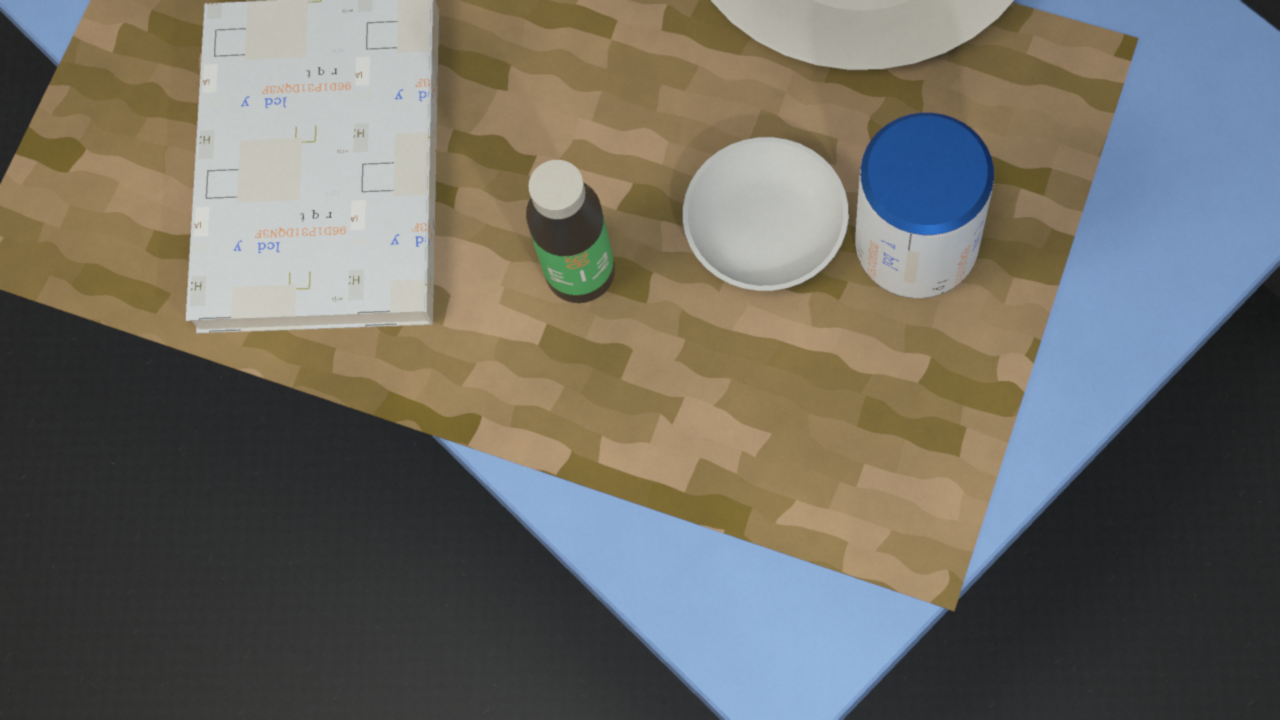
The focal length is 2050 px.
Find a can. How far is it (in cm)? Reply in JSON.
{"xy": [922, 204], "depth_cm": 113.1}
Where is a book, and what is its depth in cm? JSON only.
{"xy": [315, 166], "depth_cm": 126.0}
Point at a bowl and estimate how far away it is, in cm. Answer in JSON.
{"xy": [765, 213], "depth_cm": 125.0}
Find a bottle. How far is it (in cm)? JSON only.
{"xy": [569, 233], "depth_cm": 114.9}
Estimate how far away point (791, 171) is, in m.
1.253
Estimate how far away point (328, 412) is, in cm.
193.1
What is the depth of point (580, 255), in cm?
117.3
